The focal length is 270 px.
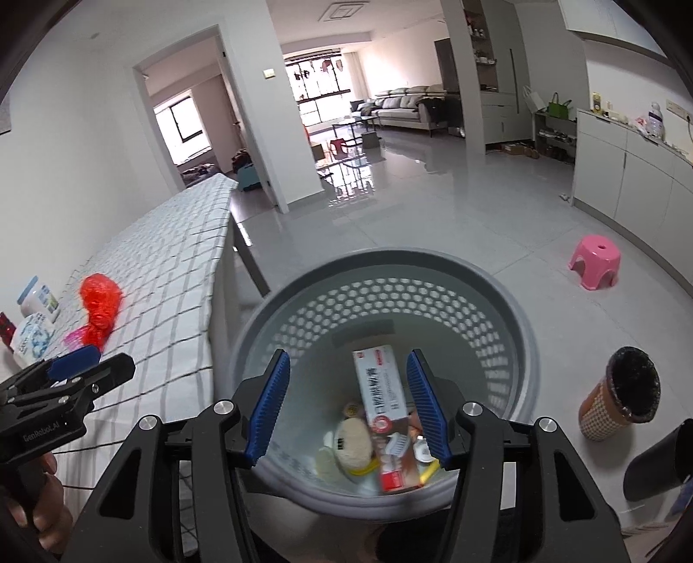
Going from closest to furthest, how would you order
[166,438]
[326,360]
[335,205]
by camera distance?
[166,438] < [326,360] < [335,205]

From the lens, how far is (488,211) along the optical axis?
1.65m

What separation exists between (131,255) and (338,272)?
57.9 centimetres

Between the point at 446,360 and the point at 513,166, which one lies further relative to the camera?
the point at 513,166

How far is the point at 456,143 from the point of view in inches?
123.41

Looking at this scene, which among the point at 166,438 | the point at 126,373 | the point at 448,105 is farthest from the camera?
the point at 448,105

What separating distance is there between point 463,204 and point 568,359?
1364mm

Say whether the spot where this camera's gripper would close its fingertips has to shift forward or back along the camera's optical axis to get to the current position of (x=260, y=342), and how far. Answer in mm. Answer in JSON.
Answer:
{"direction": "forward", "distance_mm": 126}

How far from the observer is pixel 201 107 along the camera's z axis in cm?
399.2

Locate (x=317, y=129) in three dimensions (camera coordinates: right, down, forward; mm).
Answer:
(-665, -3701, 5091)

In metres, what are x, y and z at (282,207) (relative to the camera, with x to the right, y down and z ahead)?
(-0.592, -0.807, 2.289)

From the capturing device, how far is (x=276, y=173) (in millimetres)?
2091

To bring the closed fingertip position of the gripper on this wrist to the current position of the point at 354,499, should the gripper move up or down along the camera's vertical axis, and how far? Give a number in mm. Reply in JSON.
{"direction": "down", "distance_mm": 78}

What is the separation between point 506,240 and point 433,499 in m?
1.63

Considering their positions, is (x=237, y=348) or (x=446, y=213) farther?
(x=446, y=213)

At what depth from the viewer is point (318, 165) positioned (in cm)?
314.5

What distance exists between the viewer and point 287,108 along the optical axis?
176.3 cm

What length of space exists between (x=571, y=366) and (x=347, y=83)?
280.74 inches

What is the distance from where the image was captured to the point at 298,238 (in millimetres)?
1882

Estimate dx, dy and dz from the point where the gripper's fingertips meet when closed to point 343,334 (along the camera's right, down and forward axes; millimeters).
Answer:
(-7, 15, 221)

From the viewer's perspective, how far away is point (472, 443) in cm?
6.1

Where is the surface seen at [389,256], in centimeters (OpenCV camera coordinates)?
(4.6, -4.3, 29.2)

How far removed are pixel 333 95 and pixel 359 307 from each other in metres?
6.93

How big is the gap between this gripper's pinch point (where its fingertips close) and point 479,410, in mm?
70

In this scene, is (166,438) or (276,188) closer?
(166,438)

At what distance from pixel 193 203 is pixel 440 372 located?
75.4 centimetres

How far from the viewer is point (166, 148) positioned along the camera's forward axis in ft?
5.45
